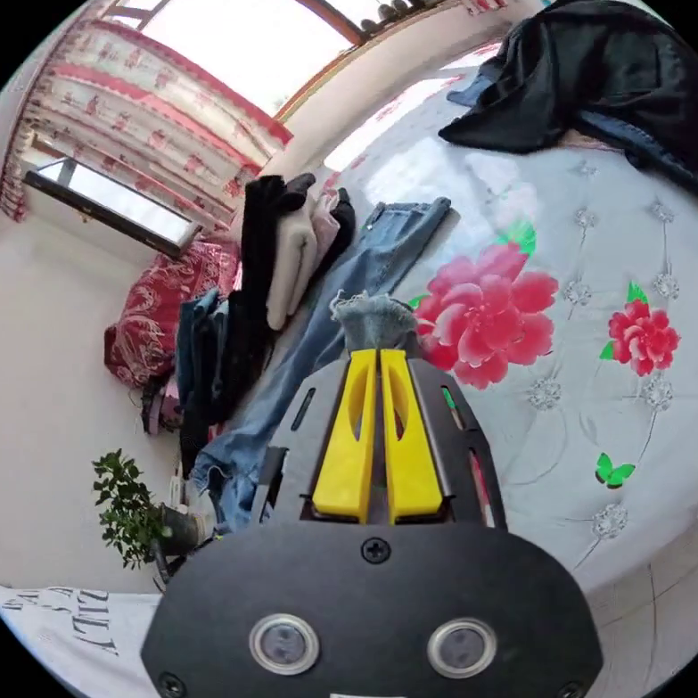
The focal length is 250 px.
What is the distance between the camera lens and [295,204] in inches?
19.40

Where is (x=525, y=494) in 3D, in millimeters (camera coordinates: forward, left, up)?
(181, -169, -140)

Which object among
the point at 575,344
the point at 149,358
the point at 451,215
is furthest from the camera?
the point at 149,358

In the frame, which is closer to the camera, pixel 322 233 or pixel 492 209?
pixel 492 209

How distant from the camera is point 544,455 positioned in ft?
0.604

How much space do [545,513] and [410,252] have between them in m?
0.417

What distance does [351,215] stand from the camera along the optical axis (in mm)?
625

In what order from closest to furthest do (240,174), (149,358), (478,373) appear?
1. (478,373)
2. (149,358)
3. (240,174)

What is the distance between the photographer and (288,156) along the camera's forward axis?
4.325 feet

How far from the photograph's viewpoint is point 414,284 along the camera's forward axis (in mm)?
396

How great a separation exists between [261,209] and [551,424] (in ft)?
2.125

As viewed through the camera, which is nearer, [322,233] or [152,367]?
[322,233]

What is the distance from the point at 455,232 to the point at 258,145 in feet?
5.045

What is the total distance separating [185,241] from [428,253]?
162.2cm

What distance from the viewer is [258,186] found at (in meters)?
0.520

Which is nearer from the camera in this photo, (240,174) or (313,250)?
(313,250)

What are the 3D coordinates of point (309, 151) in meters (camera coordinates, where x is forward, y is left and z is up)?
(1.322, 0.270, 1.258)

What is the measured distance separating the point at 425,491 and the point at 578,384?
23.5 cm

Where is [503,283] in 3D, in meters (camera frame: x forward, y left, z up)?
(0.278, -0.195, 0.086)

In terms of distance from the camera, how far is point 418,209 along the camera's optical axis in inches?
17.75

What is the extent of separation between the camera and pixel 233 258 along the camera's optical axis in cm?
156.8

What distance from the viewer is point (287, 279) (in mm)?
575

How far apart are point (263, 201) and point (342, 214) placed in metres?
0.193
